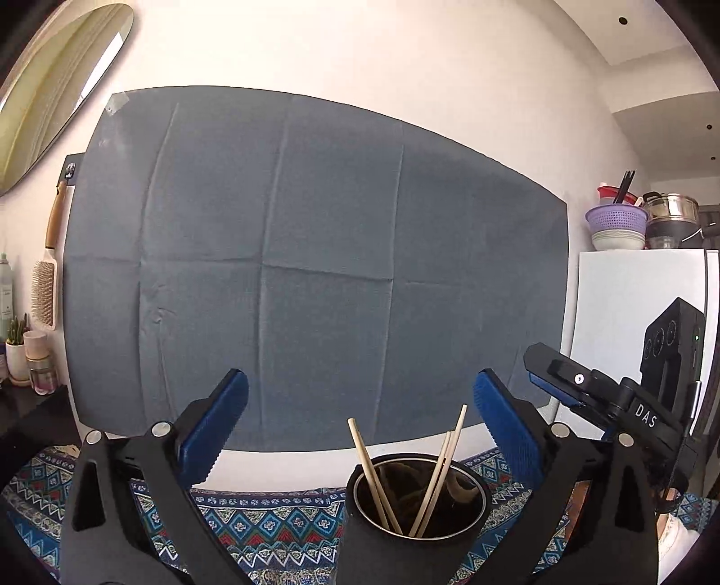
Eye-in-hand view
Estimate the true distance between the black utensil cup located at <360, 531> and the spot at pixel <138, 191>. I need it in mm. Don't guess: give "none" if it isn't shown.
498 mm.
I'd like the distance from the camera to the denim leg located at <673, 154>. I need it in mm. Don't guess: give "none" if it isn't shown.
none
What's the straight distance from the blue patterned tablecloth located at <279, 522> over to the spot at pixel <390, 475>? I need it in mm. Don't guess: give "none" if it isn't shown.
181 mm.
